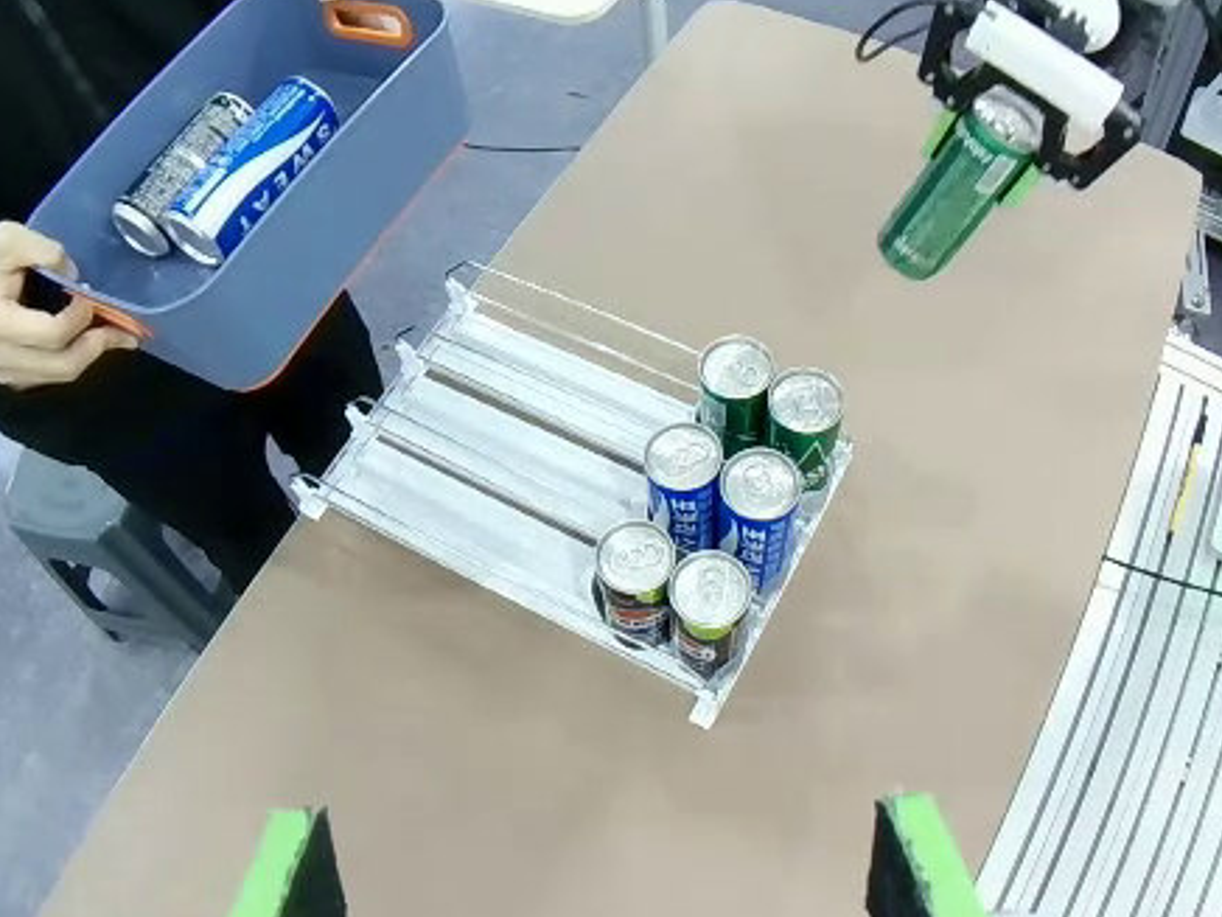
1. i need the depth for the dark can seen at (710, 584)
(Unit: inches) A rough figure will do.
The dark can seen at (710, 584) sits about 25in away.
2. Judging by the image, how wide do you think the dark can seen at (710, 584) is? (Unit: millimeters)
That'd be about 44mm.
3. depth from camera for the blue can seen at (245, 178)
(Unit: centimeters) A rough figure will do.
Around 60cm.
